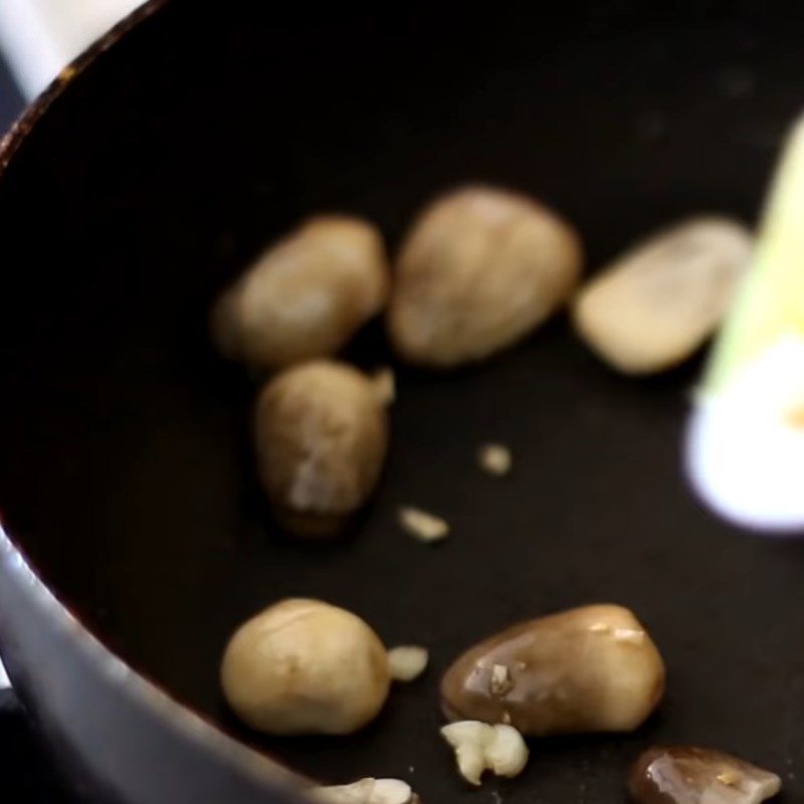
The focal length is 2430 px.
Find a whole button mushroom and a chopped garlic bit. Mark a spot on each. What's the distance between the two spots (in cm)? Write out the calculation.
Whole button mushroom: pixel (560, 675), depth ≈ 38.6 cm
Chopped garlic bit: pixel (485, 749), depth ≈ 38.8 cm
Difference in the image plane ≈ 1.7 cm
Depth difference = 38.8 − 38.6 = 0.2 cm
Total distance = √(difference in the image plane² + depth difference²) = √(1.7² + 0.2²) = 1.7 cm
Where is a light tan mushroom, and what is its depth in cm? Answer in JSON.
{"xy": [305, 293], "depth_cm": 44.7}
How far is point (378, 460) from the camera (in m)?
0.432
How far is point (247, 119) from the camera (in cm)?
45.5
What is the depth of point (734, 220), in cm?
48.1
